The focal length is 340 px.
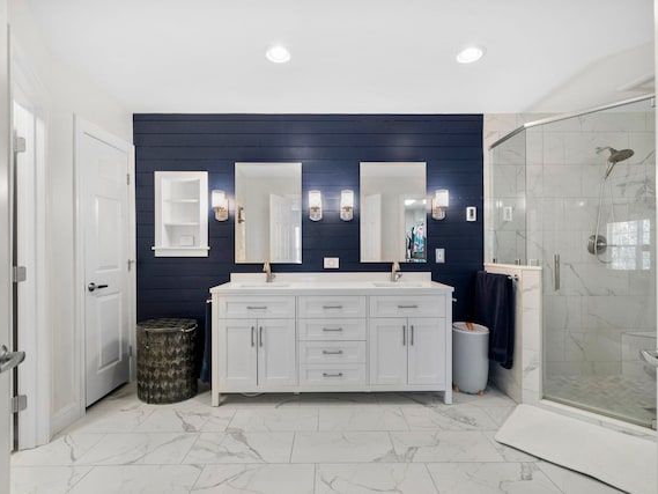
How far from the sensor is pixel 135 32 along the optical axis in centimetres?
198

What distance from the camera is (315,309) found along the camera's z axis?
2532mm

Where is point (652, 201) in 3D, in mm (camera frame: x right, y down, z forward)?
(2022, -282, 2127)

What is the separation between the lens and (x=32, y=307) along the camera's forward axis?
1947 mm

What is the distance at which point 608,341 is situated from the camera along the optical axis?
2387mm

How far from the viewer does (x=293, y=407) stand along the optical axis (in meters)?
2.50

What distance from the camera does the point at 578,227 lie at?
7.98ft

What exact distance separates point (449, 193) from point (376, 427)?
202 cm

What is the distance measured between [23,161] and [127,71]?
91 cm

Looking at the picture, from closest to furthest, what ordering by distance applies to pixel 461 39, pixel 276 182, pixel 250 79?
pixel 461 39
pixel 250 79
pixel 276 182

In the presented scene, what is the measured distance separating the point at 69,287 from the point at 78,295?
9 cm

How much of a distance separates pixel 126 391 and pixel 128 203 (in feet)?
5.10

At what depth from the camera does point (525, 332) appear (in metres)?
2.54

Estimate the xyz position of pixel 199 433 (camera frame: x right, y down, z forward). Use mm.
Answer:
(-819, 1177, 2160)

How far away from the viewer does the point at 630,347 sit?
2.29m

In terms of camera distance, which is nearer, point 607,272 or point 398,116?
point 607,272

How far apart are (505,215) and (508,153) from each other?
0.52 metres

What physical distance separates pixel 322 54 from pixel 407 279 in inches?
74.5

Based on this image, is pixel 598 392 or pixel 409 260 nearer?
pixel 598 392

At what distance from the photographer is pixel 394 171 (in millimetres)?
3049

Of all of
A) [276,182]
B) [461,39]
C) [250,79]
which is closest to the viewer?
[461,39]

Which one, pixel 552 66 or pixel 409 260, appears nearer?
pixel 552 66

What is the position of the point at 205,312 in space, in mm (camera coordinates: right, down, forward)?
(-1092, 581, 3014)
